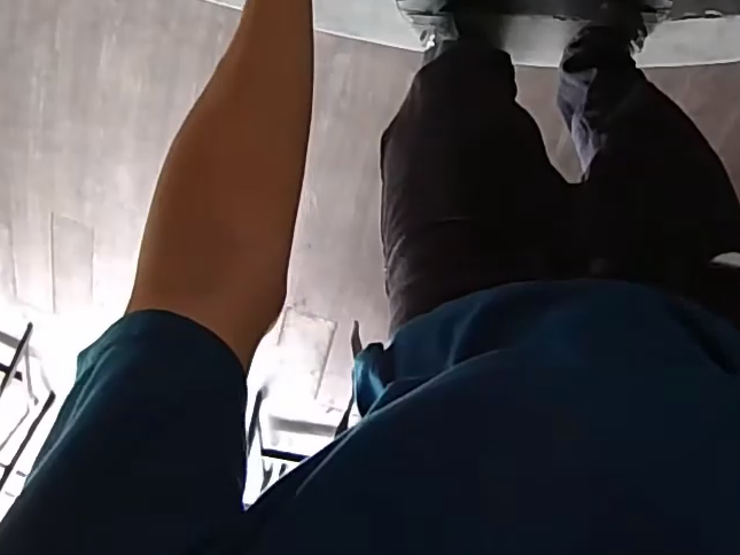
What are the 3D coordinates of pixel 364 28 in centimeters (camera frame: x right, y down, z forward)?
(-1.8, -43.9, 120.8)

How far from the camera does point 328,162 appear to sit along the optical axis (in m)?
1.78

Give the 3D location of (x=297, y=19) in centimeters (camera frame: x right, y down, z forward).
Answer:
(-4.7, -15.2, 40.4)

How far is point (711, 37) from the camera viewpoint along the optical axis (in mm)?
1119

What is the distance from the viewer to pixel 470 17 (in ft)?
3.85

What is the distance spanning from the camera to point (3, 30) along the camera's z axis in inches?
68.24

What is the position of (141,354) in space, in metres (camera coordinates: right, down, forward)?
(-0.084, 0.030, 0.251)

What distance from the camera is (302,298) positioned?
2.06 meters

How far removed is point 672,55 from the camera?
1.14m

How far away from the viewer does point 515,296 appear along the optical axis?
0.47 metres

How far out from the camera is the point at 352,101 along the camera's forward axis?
1648 millimetres

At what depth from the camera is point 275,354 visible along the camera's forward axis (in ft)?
7.25
